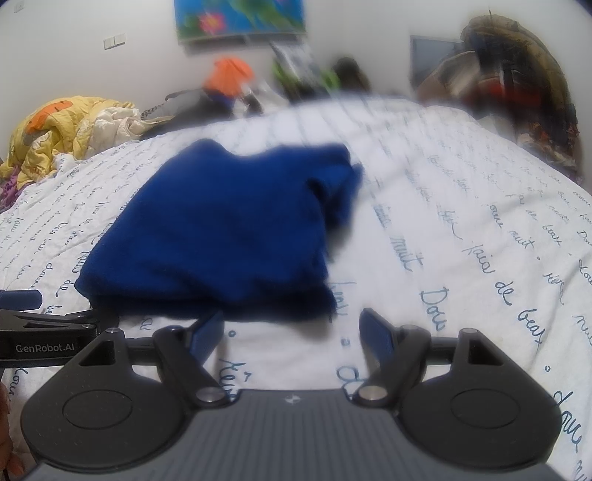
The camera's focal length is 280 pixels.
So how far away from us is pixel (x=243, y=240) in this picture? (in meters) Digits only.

0.201

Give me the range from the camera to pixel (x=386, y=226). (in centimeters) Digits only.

24.3

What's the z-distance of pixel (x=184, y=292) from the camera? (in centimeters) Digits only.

16.9

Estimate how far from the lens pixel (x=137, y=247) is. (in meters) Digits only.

0.194

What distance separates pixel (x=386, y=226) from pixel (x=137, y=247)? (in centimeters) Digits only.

21.4

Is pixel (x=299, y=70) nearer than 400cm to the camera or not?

Yes

